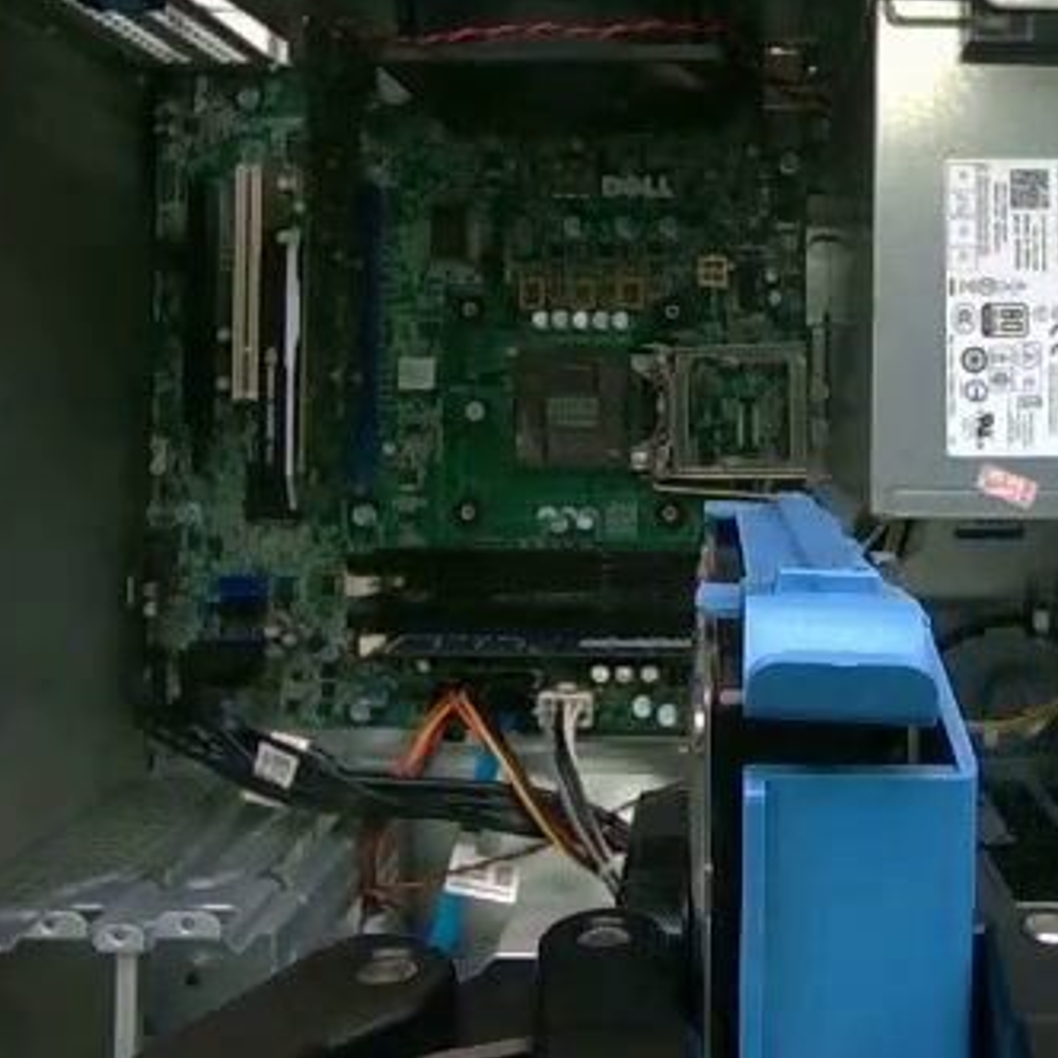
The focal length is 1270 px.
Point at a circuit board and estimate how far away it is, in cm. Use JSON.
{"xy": [492, 348], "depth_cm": 47.1}
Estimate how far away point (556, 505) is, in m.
0.47
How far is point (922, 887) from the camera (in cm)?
10.9
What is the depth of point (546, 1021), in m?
0.10
